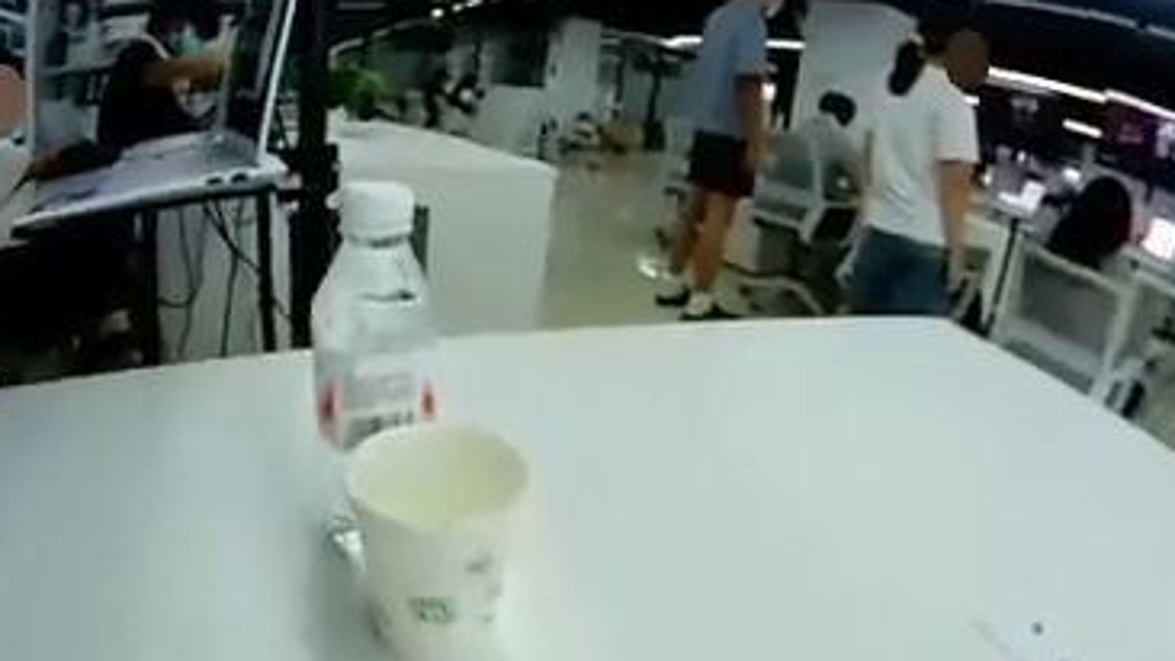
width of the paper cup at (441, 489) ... 54 millimeters
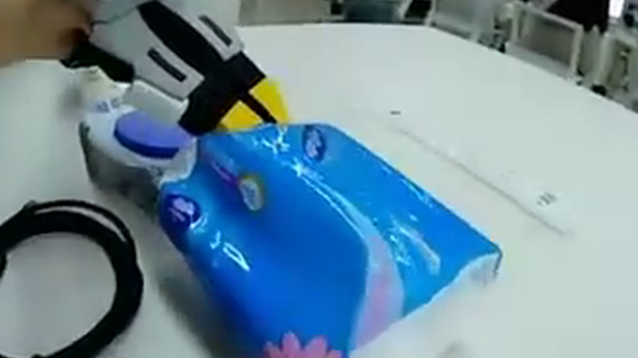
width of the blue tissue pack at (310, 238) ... 104 millimeters
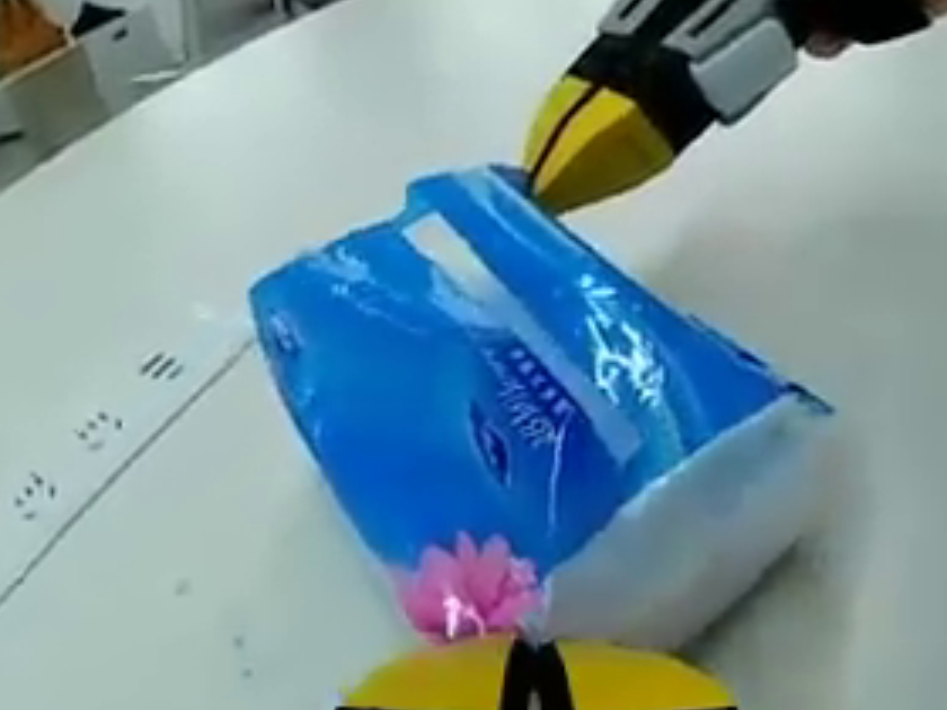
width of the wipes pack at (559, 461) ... 82 millimeters
